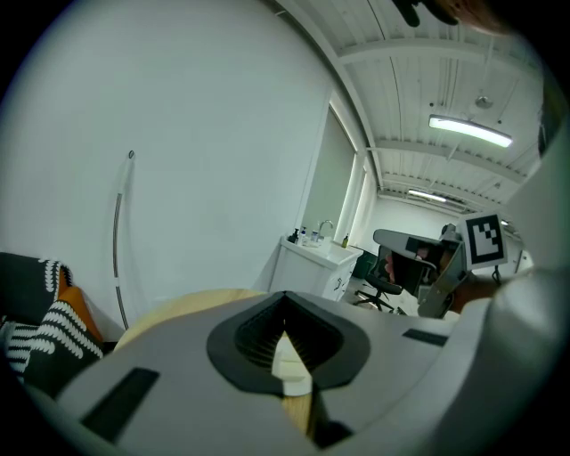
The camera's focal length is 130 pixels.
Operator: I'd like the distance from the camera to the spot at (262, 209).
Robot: The camera is 34.6 inches from the spot at (262, 209).
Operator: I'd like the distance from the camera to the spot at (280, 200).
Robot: The camera is 38.6 inches from the spot at (280, 200).
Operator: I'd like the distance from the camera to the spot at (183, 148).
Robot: The camera is 17.9 inches from the spot at (183, 148).
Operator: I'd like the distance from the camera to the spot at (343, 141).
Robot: The camera is 67.0 inches from the spot at (343, 141).
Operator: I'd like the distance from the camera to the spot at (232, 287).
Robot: The camera is 33.8 inches from the spot at (232, 287).
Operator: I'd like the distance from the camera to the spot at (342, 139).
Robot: The camera is 65.4 inches from the spot at (342, 139).
